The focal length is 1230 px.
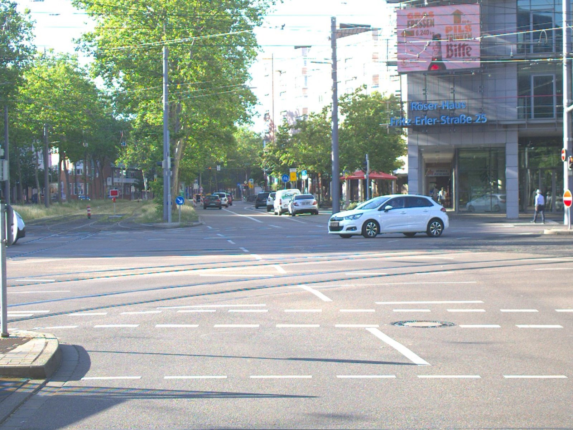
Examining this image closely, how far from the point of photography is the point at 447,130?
2527 inches

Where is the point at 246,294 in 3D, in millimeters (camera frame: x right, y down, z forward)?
(-631, 1235, 19152)

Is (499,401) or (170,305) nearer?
(499,401)

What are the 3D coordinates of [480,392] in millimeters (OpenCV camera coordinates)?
(1514, 1375, 9589)

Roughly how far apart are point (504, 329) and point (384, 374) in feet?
12.6

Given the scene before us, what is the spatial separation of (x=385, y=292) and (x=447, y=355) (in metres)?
6.98

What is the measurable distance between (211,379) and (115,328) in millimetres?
4115

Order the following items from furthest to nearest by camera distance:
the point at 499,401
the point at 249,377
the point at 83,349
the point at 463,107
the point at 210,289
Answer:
the point at 463,107 > the point at 210,289 > the point at 83,349 > the point at 249,377 > the point at 499,401

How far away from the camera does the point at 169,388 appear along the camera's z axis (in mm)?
9631

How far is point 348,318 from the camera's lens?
601 inches

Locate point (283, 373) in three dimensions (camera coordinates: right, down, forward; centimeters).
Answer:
(-2, 136, 1059)

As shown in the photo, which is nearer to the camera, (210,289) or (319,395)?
(319,395)

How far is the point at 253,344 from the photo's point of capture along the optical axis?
12.6 meters

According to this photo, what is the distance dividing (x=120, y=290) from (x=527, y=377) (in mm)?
10728

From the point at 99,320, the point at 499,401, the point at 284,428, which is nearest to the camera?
the point at 284,428

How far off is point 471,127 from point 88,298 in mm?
47035

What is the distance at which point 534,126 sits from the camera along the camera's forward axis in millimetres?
62685

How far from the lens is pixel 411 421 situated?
27.4ft

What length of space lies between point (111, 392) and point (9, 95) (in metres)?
63.8

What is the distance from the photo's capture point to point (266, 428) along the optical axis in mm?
8139

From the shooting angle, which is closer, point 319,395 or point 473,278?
point 319,395

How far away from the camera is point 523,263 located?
85.2ft

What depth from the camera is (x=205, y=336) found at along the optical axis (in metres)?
13.3
